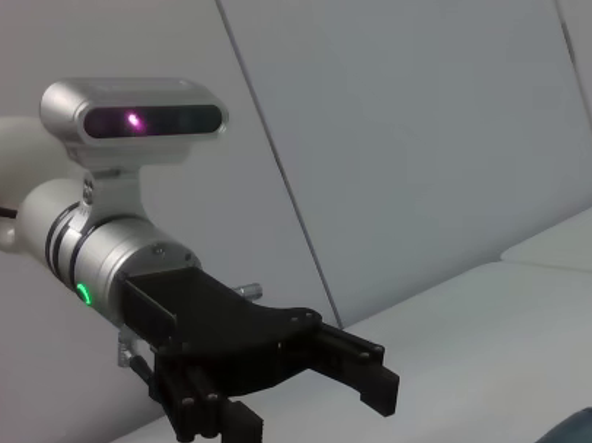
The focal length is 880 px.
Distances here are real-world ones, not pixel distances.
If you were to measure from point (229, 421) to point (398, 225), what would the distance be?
58.7cm

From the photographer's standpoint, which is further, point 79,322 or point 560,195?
point 560,195

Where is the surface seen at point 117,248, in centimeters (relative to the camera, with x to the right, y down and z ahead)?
(-10.5, 1.6, 53.0)

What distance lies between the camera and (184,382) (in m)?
0.446

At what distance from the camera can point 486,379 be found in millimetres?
682

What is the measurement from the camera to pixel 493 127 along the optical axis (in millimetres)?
1006

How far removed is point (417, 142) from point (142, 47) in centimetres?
31.3

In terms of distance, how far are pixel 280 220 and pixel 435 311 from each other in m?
0.192

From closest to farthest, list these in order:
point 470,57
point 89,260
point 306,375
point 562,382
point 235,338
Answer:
point 235,338
point 89,260
point 562,382
point 306,375
point 470,57

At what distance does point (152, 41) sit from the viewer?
2.937ft

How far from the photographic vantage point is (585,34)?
102.4cm

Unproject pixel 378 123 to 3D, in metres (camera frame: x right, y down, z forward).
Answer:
(0.091, -0.109, 0.969)

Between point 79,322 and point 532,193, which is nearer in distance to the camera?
point 79,322

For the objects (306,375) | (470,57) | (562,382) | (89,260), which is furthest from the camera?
(470,57)

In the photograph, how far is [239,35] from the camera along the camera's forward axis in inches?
36.17

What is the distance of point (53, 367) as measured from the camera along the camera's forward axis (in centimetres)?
89.4

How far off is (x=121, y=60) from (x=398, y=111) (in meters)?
0.299

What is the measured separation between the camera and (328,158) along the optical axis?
958mm

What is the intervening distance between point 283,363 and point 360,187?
1.706 feet

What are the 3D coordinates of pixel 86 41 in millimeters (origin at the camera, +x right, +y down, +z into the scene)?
(-202, -174, 878)

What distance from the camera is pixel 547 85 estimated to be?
3.342ft

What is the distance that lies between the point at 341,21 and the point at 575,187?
348 mm
